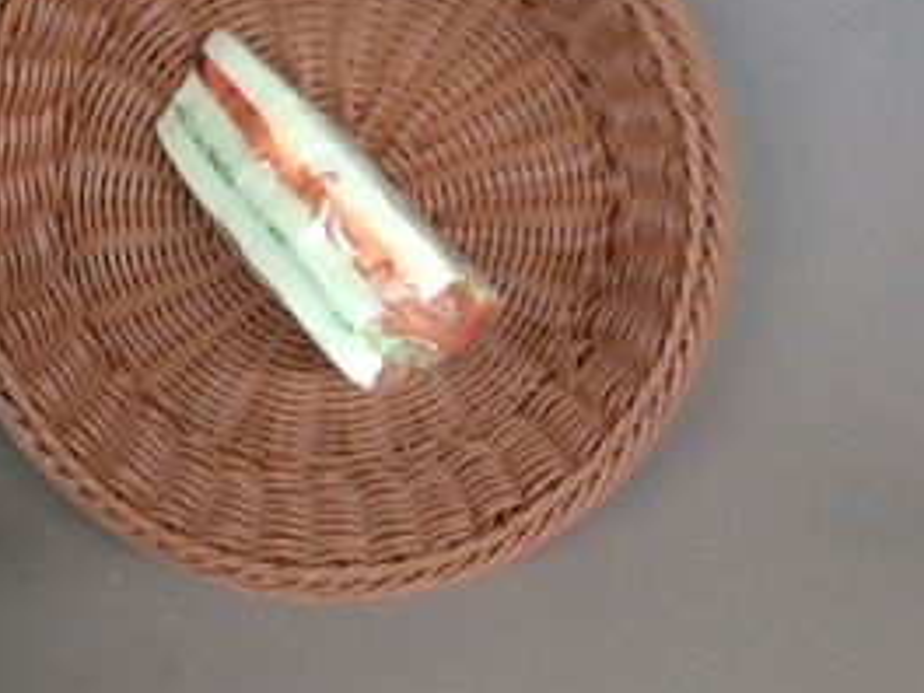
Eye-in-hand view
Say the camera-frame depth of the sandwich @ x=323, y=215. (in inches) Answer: 17.7
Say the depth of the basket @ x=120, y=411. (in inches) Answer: 21.8
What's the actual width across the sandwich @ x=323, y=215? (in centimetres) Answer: 5.5
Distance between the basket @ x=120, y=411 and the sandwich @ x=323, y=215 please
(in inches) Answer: 5.9
